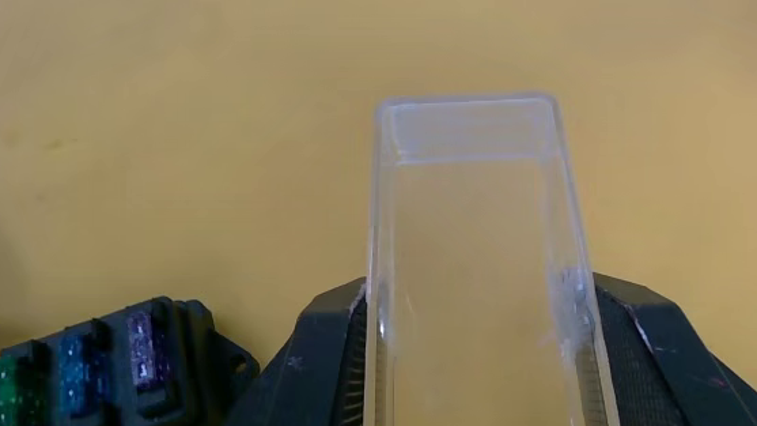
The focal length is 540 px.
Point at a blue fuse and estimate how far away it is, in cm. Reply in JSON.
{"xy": [86, 387], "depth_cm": 12.6}
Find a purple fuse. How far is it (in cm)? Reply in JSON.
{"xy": [148, 364], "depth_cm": 12.9}
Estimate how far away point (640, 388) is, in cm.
6.9
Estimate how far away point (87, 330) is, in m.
0.14
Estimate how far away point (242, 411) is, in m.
0.06
